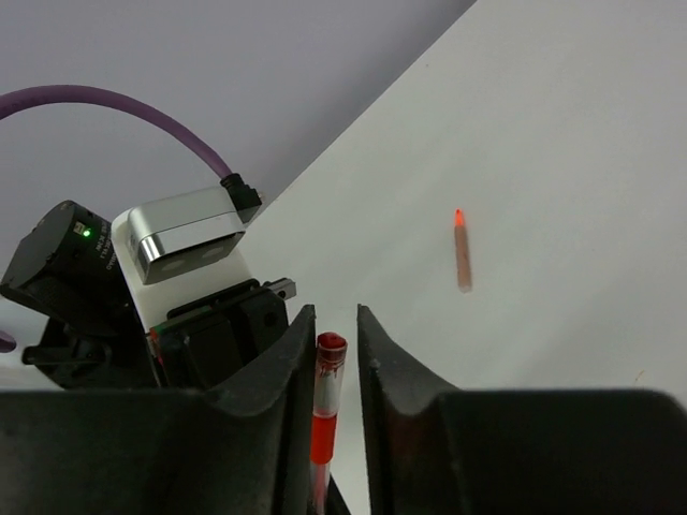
Question: How far is the spot at pixel (x=114, y=180) beyond the spot at pixel (x=368, y=303) as seen from the camera?
Answer: 11cm

Question: Tell me whether the spot at pixel (x=63, y=205) is closer to the camera than the spot at pixel (x=399, y=187). (Y/N)
Answer: Y

Question: What distance is the spot at pixel (x=187, y=83) from the camera at?
Answer: 59cm

Question: Report the depth value at the spot at pixel (x=272, y=195).
Answer: 75cm

Question: How far back from the lens is the spot at pixel (x=559, y=341)?
Answer: 37cm

